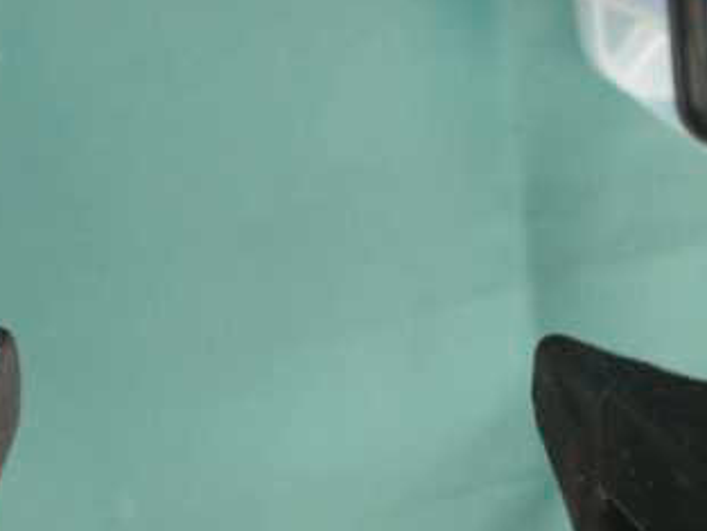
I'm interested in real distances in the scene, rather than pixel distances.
distance from the point at <360, 93> to the point at <310, 514> is roughly 0.139 meters
Between the point at <624, 444> and the point at <360, 93>, the nearer to the camera turns out to be the point at <624, 444>.
The depth of the point at <310, 514> is 0.465 meters.
The z-distance from the camera to the point at <559, 321> is 0.460 meters.
The range from the camera to the point at <77, 35> is 0.394 meters.
Between the point at <651, 529> and the point at <430, 396>, the one that lies farther from the camera is the point at <430, 396>.
As the crow flies, the point at <430, 396> to the point at <559, 321> is 0.047 meters.
The estimated distance from the point at <77, 35> to the point at <624, 444> is 0.290 meters.
